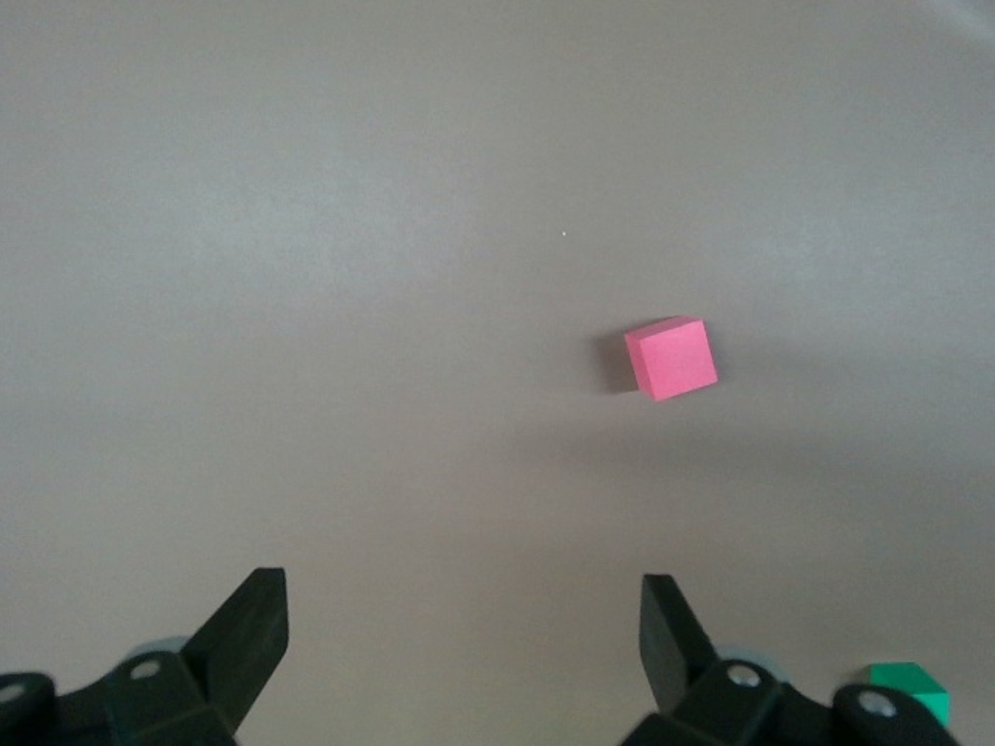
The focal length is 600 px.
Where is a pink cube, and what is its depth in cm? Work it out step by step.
Pixel: (669, 350)
Edges: (661, 322), (682, 392)
Apparent size = √((682 − 661)² + (392 − 322)²) = 73 px
Physical size ≈ 6.7 cm
Distance from the camera = focal length × physical size ÷ apparent size = 600 × 6.7 ÷ 73 = 55.1 cm
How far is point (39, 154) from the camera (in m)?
0.56
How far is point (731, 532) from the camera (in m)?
0.63
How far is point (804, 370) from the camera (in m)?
0.60
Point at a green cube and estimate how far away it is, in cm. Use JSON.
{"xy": [907, 676], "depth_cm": 63.9}
